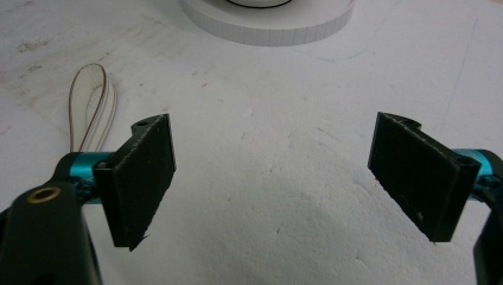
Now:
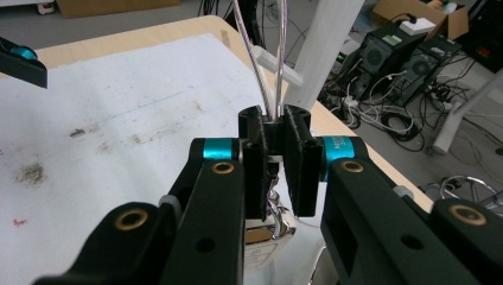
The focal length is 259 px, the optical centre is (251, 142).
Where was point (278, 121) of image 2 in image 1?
moved
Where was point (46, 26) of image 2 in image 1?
out of view
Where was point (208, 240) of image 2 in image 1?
on the gripper
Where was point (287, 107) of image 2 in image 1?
moved
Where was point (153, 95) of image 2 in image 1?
out of view
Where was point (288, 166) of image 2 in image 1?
on the gripper
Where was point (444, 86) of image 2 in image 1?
out of view
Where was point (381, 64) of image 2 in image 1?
out of view
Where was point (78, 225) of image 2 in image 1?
out of view
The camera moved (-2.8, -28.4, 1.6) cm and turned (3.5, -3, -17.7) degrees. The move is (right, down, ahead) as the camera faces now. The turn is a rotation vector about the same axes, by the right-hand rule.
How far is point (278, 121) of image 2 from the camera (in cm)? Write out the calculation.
In image 1: it moved, so can't triangulate
Estimated depth ≈ 11.9 cm
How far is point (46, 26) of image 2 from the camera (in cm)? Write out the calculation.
In image 1: out of view, so can't triangulate
Estimated depth ≈ 146.8 cm
